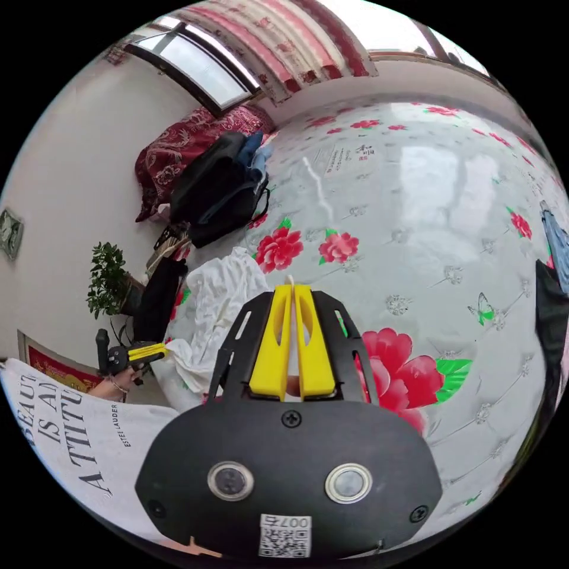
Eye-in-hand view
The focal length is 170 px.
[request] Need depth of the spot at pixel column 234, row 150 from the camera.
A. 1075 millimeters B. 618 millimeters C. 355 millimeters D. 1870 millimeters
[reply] C
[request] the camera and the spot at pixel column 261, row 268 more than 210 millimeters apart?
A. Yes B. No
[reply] A
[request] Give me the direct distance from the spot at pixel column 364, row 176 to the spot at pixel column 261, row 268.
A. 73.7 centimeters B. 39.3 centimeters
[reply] B
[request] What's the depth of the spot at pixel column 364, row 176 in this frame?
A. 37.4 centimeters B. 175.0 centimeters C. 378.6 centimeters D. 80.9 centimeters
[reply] A
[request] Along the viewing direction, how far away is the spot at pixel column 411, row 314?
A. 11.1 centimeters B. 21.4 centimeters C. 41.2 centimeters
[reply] B
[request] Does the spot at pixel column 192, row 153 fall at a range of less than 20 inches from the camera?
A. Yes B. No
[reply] B
